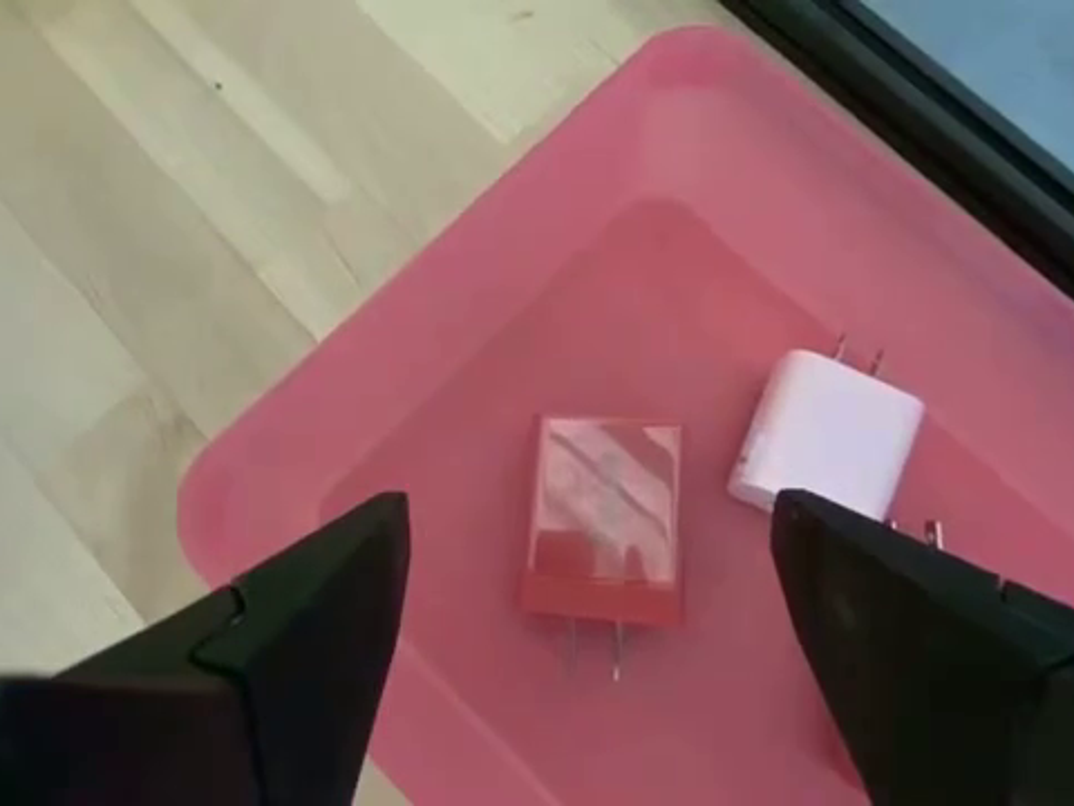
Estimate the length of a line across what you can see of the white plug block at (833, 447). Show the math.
Physical size ≈ 4.3 cm
Edge pixels: (752, 417), (903, 473)
Size in pixels = √((903 − 752)² + (473 − 417)²) = 161 px
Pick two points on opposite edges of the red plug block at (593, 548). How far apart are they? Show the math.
Physical size ≈ 4.0 cm
Edge pixels: (528, 546), (678, 551)
Size in pixels = √((678 − 528)² + (551 − 546)²) = 150 px
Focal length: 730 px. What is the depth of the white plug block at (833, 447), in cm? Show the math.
Depth = focal length × physical size / size in pixels = 730 × 4.3 / 161 = 19.5 cm
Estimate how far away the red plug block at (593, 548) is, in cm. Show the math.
Depth = focal length × physical size / size in pixels = 730 × 4.0 / 150 = 19.5 cm
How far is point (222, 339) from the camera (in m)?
0.240
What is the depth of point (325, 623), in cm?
7.5
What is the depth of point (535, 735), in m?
0.213
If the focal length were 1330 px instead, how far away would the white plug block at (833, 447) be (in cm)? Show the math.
Depth = focal length × physical size / size in pixels = 1330 × 4.3 / 161 = 35.5 cm
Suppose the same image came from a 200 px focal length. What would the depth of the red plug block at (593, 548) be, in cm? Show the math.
Depth = focal length × physical size / size in pixels = 200 × 4.0 / 150 = 5.3 cm
